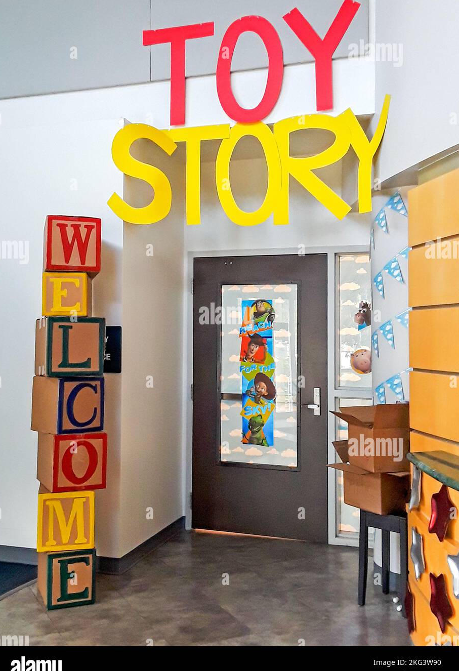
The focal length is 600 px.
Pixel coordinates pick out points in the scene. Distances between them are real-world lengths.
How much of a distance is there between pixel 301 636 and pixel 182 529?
1.78 meters

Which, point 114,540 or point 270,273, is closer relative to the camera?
point 114,540

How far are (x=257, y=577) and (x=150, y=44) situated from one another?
3240mm

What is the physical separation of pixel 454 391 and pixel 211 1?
2674 mm

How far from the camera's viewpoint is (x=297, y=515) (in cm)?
414

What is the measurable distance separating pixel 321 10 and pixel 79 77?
1538 mm

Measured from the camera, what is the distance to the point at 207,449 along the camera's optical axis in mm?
4372

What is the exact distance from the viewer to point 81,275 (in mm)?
3096

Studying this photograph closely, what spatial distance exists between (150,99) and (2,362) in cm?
186

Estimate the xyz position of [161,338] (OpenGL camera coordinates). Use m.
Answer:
(-0.46, -0.02, -4.08)

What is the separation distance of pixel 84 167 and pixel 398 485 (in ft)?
8.25

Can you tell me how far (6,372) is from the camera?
3.73 metres

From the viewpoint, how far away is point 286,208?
10.9 feet

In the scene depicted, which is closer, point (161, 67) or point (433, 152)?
point (433, 152)

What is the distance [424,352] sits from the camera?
8.95 feet

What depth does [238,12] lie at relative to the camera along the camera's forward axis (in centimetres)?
354

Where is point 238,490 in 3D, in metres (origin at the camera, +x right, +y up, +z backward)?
(0.06, -1.10, -4.28)

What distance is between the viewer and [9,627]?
277 centimetres

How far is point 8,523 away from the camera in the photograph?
367 cm

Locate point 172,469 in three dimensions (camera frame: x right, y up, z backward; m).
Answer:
(-0.40, -0.95, -4.27)
